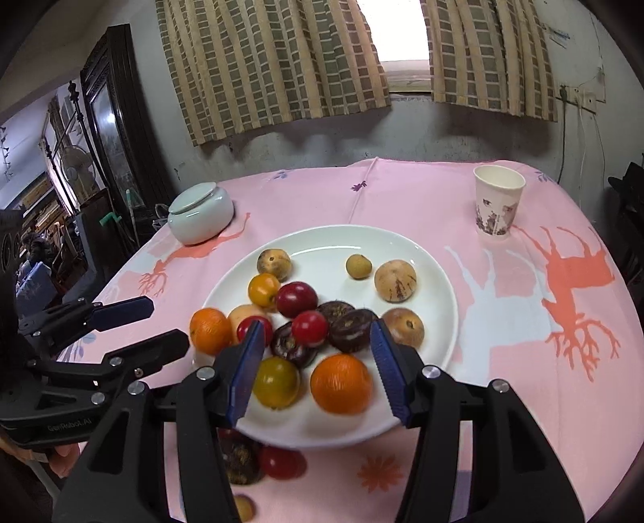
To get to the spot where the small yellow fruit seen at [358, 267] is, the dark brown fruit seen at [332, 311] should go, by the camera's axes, 1.2 inches to the right, 1.5 inches up and 1.8 inches forward.
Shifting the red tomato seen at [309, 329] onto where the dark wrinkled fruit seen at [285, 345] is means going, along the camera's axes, 0.8 inches to the left, 0.8 inches down and 0.6 inches forward.
